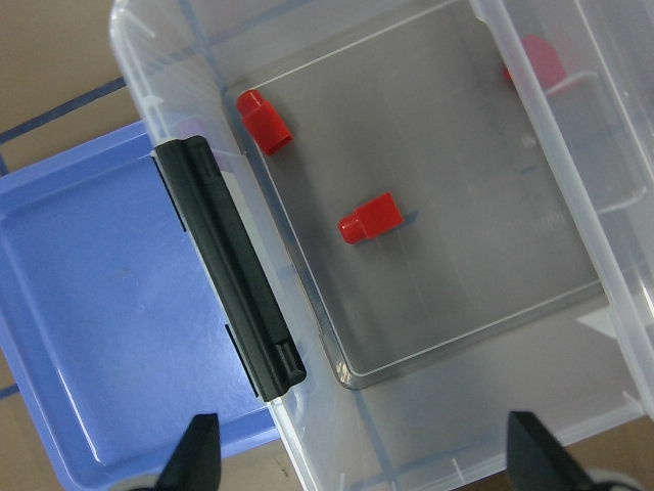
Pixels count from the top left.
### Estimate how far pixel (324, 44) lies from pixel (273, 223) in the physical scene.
The Euclidean distance from pixel (273, 223) to pixel (324, 44) measures 18.2 cm.

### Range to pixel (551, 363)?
The camera is separated from pixel (551, 363) by 47.8 cm.

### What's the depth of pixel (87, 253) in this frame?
The scene depth at pixel (87, 253) is 48.6 cm.

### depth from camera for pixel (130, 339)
In this image, the depth of pixel (130, 339) is roughly 49.2 cm.

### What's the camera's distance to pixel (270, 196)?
In this image, the depth of pixel (270, 196) is roughly 47.4 cm.

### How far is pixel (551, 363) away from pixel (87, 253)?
The 3D distance between pixel (551, 363) and pixel (87, 253) comes to 48.7 cm.

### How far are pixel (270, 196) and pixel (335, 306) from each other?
Pixel (270, 196) and pixel (335, 306) sit about 12.9 cm from each other.

